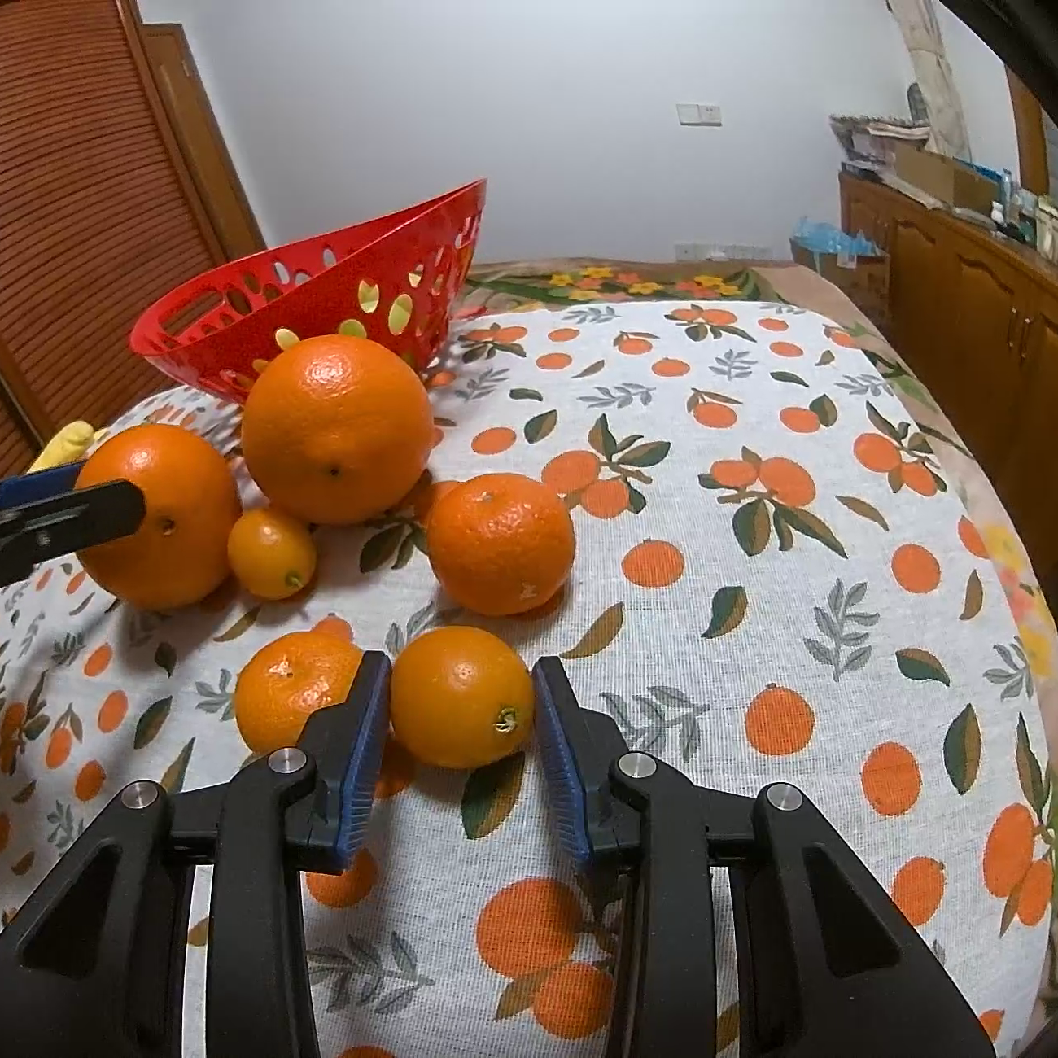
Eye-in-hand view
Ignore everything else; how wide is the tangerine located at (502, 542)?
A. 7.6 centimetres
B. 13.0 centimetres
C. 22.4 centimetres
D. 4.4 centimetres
D
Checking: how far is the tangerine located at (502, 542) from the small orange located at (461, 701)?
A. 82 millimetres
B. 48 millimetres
B
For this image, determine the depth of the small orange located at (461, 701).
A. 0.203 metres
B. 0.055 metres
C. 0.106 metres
C
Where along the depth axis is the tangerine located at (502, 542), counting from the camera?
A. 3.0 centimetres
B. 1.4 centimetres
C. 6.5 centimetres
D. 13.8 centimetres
D
